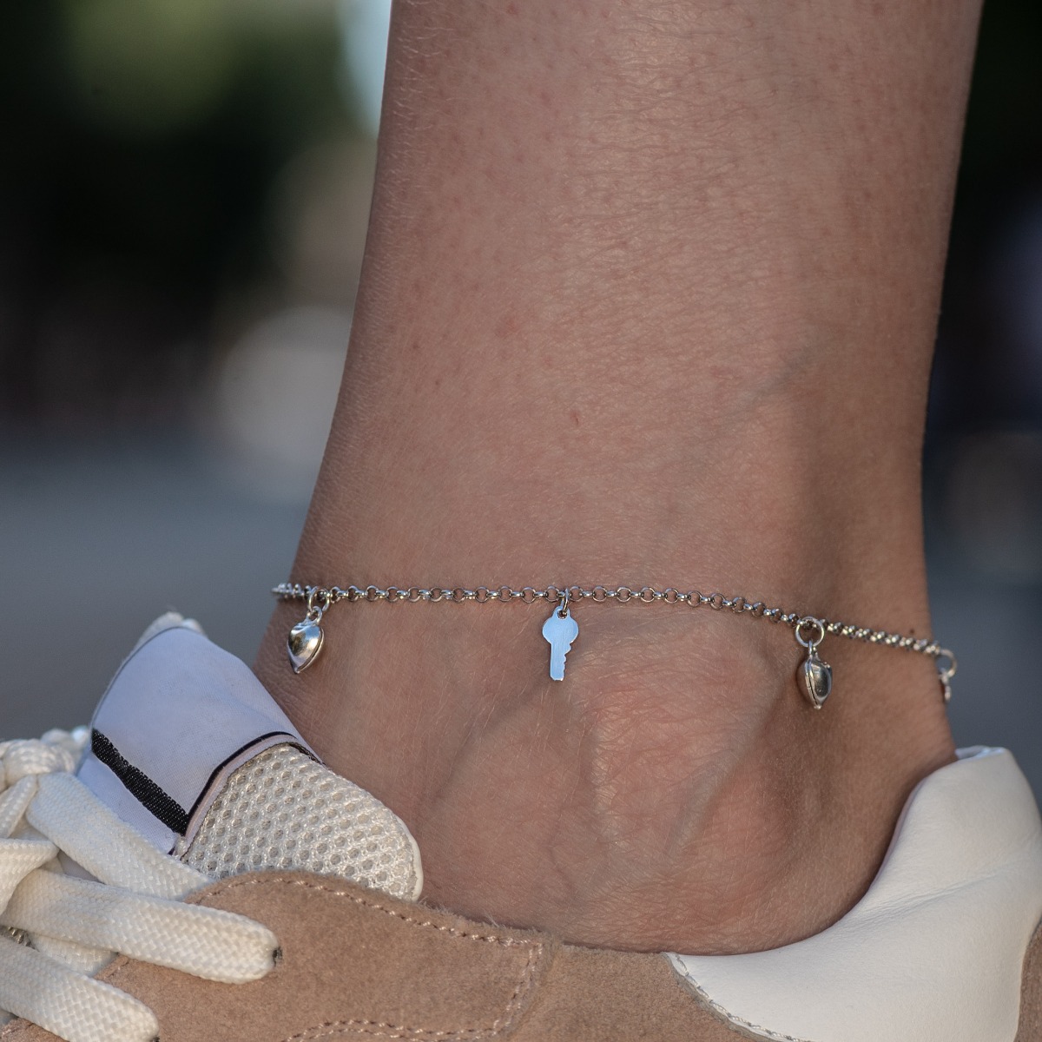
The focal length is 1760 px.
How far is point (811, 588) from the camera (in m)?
0.24
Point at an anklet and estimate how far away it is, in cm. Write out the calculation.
Pixel: (569, 629)
Endpoints: (277, 593), (954, 661)
Size in the image = sqrt((954 - 277)**2 + (661 - 593)**2) = 680 px
Real size ~ 9.0 cm
Depth = focal length * real size / size in the image = 1760 * 9.0 / 680 = 23.3 cm
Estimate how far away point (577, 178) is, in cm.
22.4
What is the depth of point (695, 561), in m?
0.23
